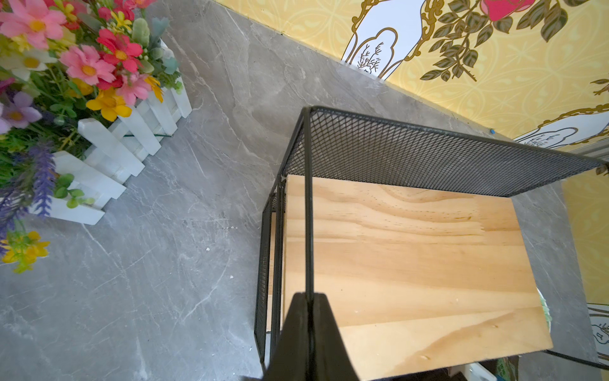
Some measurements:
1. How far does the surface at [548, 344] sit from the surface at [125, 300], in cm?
47.2 cm
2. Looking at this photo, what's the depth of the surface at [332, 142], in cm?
16.0 cm
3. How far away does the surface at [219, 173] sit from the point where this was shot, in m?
0.340 m
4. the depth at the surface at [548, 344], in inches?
8.4 in
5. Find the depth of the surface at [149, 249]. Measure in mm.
287 mm
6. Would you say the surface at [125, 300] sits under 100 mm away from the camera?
no
